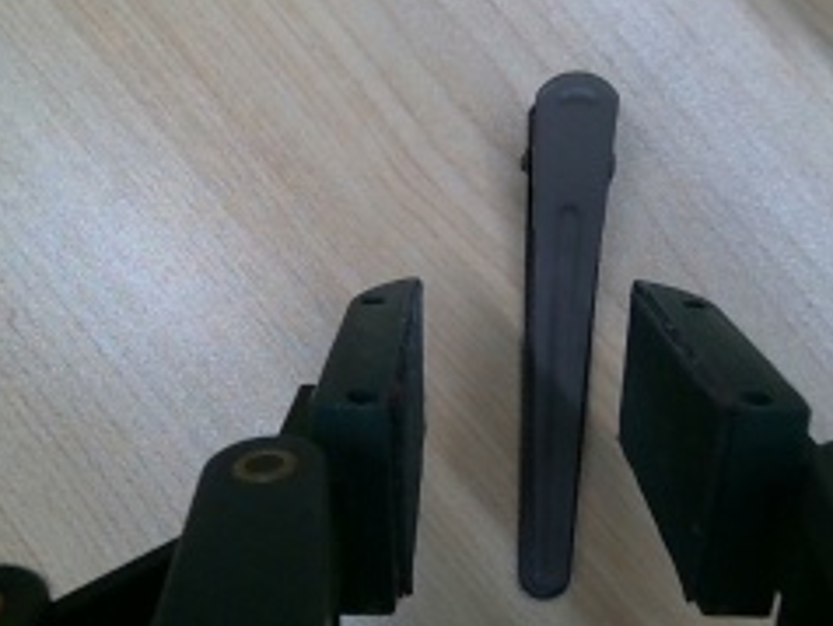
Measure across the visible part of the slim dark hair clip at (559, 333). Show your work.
True size ≈ 7.9 cm
Edges: (543, 599), (575, 76)
Apparent size = √((575 - 543)² + (599 - 76)²) = 524 px
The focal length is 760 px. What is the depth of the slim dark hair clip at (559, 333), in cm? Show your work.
Depth = focal length · true size / apparent size = 760 · 7.9 / 524 = 11.5 cm
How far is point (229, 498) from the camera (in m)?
0.064
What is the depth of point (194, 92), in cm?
12.7
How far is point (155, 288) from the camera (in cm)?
12.4
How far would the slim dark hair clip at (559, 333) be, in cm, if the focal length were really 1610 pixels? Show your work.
Depth = focal length · true size / apparent size = 1610 · 7.9 / 524 = 24.3 cm
